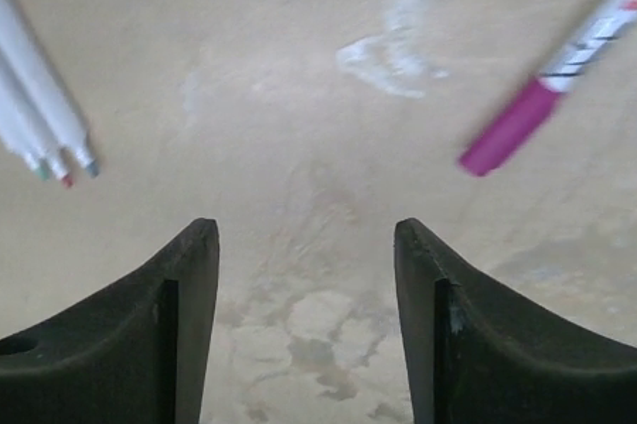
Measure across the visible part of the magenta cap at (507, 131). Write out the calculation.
Real size ≈ 3.8 cm
Opposite edges: (471, 171), (548, 89)
Apparent size = √((548 − 471)² + (171 − 89)²) = 112 px
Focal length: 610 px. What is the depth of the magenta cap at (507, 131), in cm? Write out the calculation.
Depth = focal length × real size / apparent size = 610 × 3.8 / 112 = 20.7 cm
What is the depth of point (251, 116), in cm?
24.1
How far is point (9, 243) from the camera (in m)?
0.335
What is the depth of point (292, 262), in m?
0.280
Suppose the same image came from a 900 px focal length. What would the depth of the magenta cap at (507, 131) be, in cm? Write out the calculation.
Depth = focal length × real size / apparent size = 900 × 3.8 / 112 = 30.5 cm
